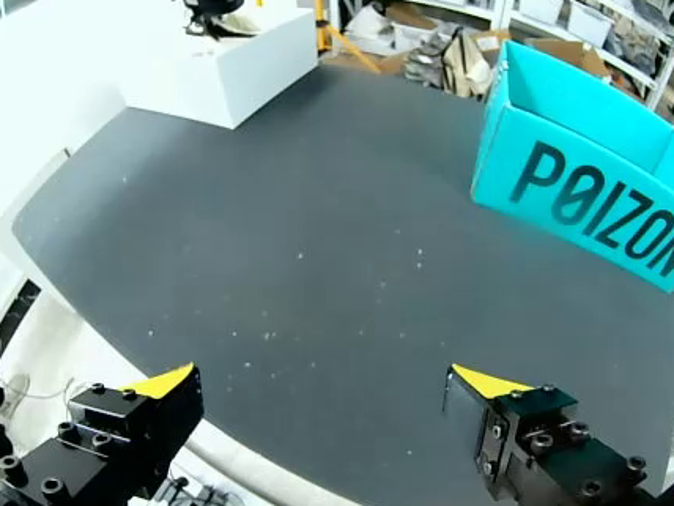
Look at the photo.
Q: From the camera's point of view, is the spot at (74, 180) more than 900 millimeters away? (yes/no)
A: No
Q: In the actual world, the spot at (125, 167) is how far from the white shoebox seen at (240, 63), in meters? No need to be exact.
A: 0.27 meters
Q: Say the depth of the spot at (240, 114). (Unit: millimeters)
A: 530 millimeters
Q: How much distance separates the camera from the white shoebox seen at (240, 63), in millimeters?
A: 468 millimeters
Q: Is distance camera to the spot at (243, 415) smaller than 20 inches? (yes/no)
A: Yes
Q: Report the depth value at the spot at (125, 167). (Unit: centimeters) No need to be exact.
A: 49 centimeters
